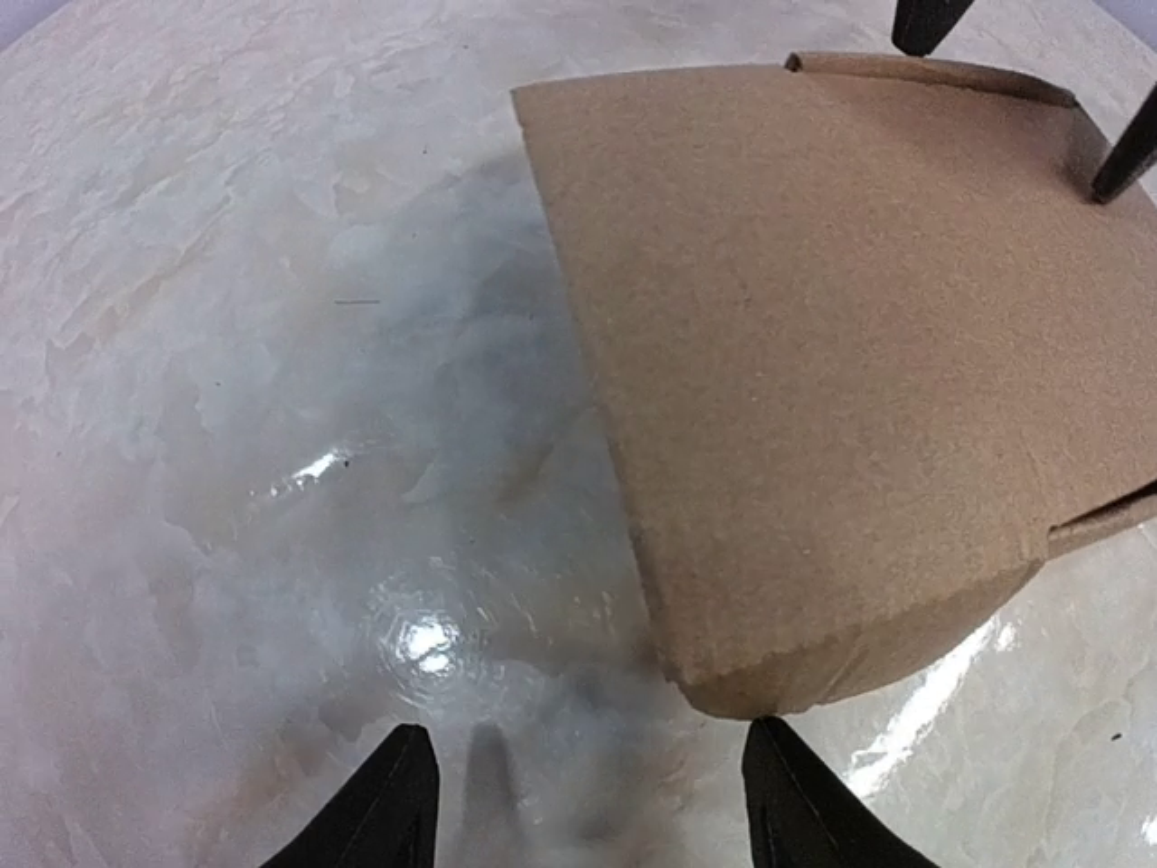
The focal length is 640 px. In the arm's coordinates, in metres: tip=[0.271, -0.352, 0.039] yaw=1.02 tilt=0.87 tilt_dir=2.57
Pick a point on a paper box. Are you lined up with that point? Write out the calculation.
Paper box: pixel (848, 346)
Spot straight below the gripper: (583, 739)
Offset right in the picture ≈ 0.038 m
Offset up in the picture ≈ 0.054 m
Picture right, in the arm's axes = (cos(yaw), sin(yaw)) = (cos(1.02), sin(1.02)) = (0.523, 0.852)
Picture up, in the arm's axes = (-sin(yaw), cos(yaw)) = (-0.852, 0.523)
Move = offset right * picture right + offset up * picture up = 0.038 * (0.523, 0.852) + 0.054 * (-0.852, 0.523) = (-0.026, 0.061) m
Goal = tip + move = (0.271, -0.352) + (-0.026, 0.061) = (0.245, -0.291) m
Length of the move = sqrt((-0.026)^2 + 0.061^2) = 0.066 m
Lined up (within 0.02 m)? 0.066 >= 0.02, so no
